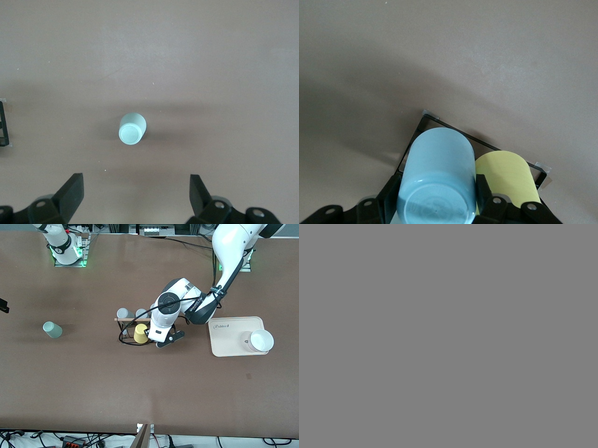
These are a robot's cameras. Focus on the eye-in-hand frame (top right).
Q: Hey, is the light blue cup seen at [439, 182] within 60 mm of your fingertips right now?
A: yes
